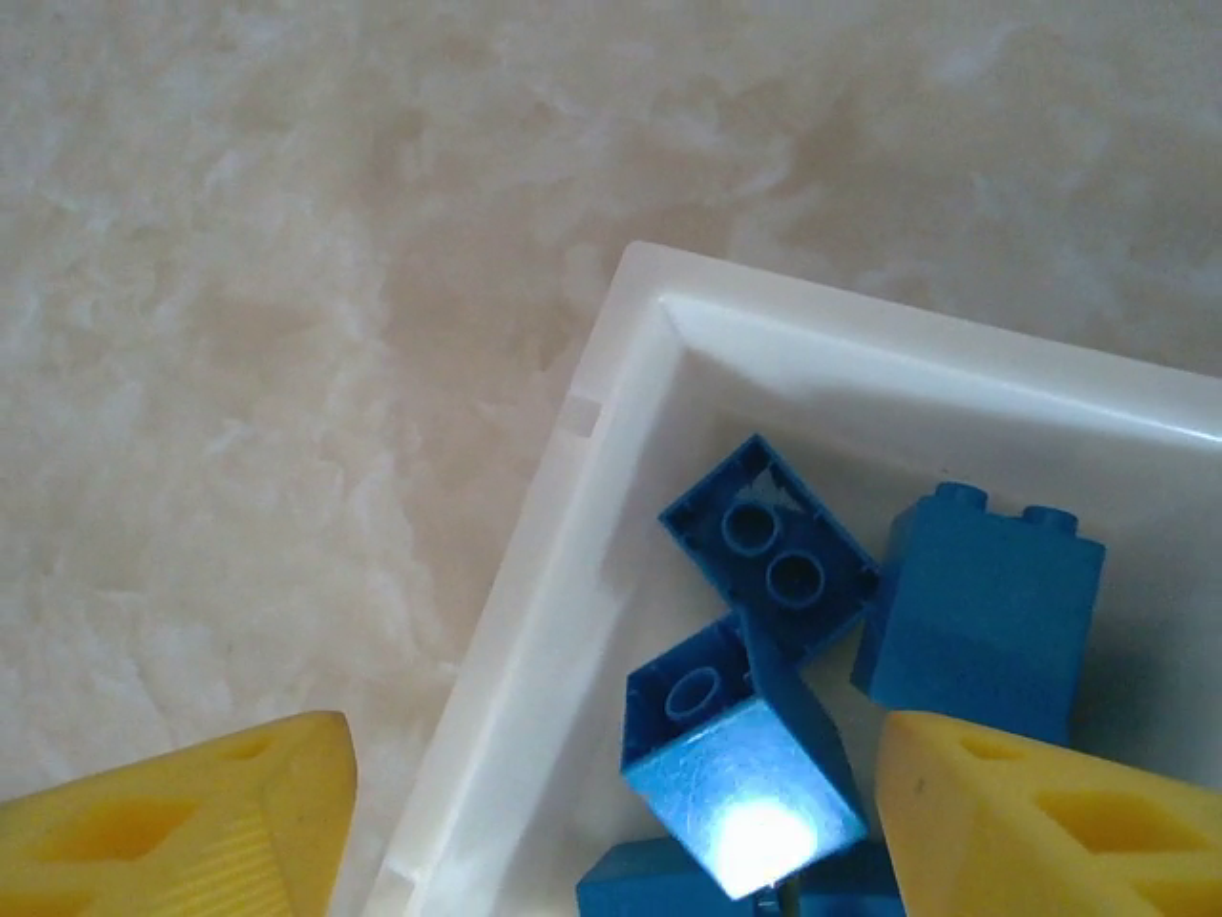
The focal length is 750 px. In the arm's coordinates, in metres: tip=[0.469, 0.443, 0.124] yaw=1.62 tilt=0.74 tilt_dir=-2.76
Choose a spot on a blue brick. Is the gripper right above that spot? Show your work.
Blue brick: pixel (736, 759)
Going straight down, the gripper lands at: (690, 716)
Offset right in the image ≈ 0.009 m
Offset up in the image ≈ -0.007 m
Image right, in the arm's axes = (cos(yaw), sin(yaw)) = (cos(1.62), sin(1.62)) = (-0.049, 0.999)
Image up, in the arm's axes = (-sin(yaw), cos(yaw)) = (-0.999, -0.049)
Move = offset right * image right + offset up * image up = 0.009 * (-0.049, 0.999) + (-0.007) * (-0.999, -0.049) = (0.007, 0.009) m
Goal = tip + move = (0.469, 0.443) + (0.007, 0.009) = (0.476, 0.452) m
Distance to move = sqrt(0.007^2 + 0.009^2) = 0.011 m
Lined up (within 0.02 m)? 0.011 < 0.02, so yes
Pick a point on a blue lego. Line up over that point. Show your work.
Blue lego: pixel (760, 535)
Going straight down, the gripper lands at: (690, 716)
Offset right in the image ≈ 0.012 m
Offset up in the image ≈ 0.038 m
Image right, in the arm's axes = (cos(yaw), sin(yaw)) = (cos(1.62), sin(1.62)) = (-0.049, 0.999)
Image up, in the arm's axes = (-sin(yaw), cos(yaw)) = (-0.999, -0.049)
Move = offset right * image right + offset up * image up = 0.012 * (-0.049, 0.999) + 0.038 * (-0.999, -0.049) = (-0.039, 0.010) m
Goal = tip + move = (0.469, 0.443) + (-0.039, 0.010) = (0.430, 0.453) m
Distance to move = sqrt((-0.039)^2 + 0.010^2) = 0.040 m
Lined up to begin with (within 0.02 m)? 0.040 >= 0.02, so no
